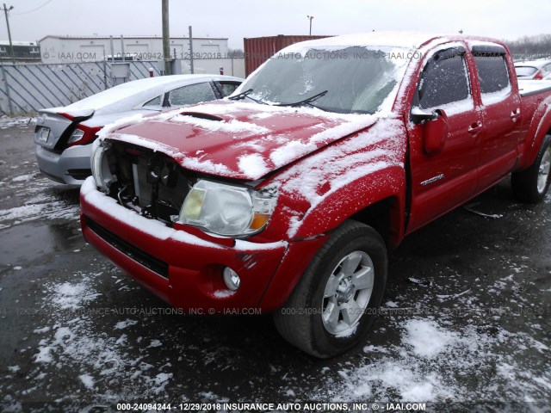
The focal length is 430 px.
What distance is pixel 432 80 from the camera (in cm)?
301

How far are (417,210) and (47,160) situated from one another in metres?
4.08

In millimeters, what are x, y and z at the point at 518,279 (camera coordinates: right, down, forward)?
(1896, 567, 3346)

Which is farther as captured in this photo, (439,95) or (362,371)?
(439,95)

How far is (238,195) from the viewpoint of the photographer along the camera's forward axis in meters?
2.05

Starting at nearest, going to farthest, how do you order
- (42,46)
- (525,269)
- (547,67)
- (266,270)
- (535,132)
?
(266,270), (525,269), (535,132), (547,67), (42,46)

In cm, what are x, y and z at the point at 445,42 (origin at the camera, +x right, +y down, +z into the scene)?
(126, -122, 319)

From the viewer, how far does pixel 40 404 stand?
2141mm

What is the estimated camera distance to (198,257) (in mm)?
2031

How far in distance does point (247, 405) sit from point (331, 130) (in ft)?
4.92

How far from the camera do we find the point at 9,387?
225 cm

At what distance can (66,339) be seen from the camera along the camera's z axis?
2.63 m

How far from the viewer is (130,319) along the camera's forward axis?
283 centimetres

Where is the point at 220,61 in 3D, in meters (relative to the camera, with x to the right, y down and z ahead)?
(-3.31, -8.77, 25.95)

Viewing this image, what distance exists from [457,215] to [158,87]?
12.9ft

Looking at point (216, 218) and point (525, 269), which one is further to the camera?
point (525, 269)

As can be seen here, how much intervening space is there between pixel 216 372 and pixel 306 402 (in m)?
0.52

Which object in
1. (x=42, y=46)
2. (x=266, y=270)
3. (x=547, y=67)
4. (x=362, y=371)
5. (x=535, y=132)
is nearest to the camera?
(x=266, y=270)

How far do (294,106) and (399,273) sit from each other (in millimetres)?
1589

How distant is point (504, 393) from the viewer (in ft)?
7.23

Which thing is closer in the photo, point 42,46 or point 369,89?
point 369,89

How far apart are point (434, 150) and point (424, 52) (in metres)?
0.74

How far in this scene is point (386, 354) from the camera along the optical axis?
2.49m
